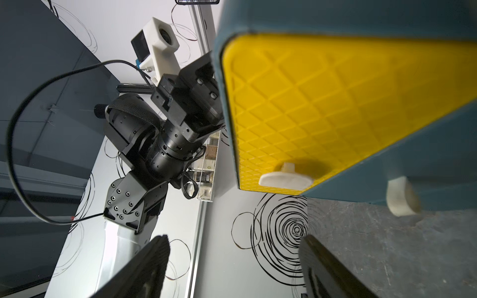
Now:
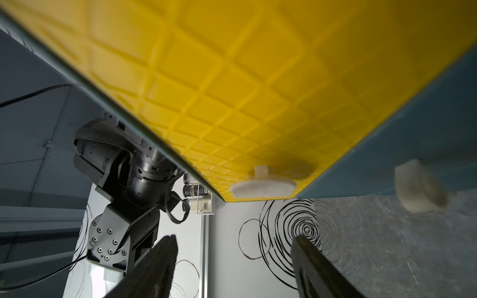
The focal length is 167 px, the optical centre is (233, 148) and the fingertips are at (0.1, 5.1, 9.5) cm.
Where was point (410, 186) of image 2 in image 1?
[397, 195]
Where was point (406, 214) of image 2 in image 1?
[391, 226]
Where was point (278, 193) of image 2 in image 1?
[296, 186]
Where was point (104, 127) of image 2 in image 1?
[136, 103]
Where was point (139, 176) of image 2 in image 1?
[163, 151]
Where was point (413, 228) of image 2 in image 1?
[394, 238]
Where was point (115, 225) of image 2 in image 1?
[133, 190]
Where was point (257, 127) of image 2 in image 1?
[304, 137]
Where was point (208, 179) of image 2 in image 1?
[241, 166]
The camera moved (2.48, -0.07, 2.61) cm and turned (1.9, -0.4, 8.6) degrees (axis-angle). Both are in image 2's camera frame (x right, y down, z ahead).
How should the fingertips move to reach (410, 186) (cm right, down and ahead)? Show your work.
In image 1: (397, 195)
Lens distortion: small
Without the rotation = (397, 195) rotated by (-1.9, 0.4, -8.6) degrees = (406, 176)
Shift in y = 176 - 186 = -10 px
Pixels from centre = 176 - 148 = 28 px
Depth = (focal length · move down - pixels from centre · move ahead) / shift = (167 · (-0.07) - 28 · 2.61) / (-10) = (-11.69 - 73.08) / (-10) = -84.77 / (-10) = 8.5 cm
Right of the camera = (x - centre x) · depth / focal length = (410 - 233) · 8.5 / 167 = 9.0 cm
Down from the camera = (y - centre y) · depth / focal length = (186 - 148) · 8.5 / 167 = 1.9 cm
From the fingertips = (right, down, depth) - fingertips = (9.0, 1.9, 8.5) - (0.1, 5.1, 9.5) = (8.9, -3.2, -1.0) cm
Would closing now pinch that exact spot? no
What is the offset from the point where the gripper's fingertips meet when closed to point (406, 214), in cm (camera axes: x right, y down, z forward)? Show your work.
In image 1: (391, 226)
Lens distortion: small
Without the rotation = (391, 226) rotated by (-1.9, 0.4, -8.6) degrees = (406, 208)
Shift in y = 208 - 214 = -6 px, too small to triangulate
Estimated depth ≈ 21.4 cm
Right of the camera ≈ 22.2 cm
Down from the camera ≈ 8.0 cm
From the fingertips = (right, down, depth) - fingertips = (22.2, 8.0, 21.4) - (0.1, 5.1, 9.5) = (22.1, 2.9, 11.9) cm
Would closing now pinch that exact spot? no
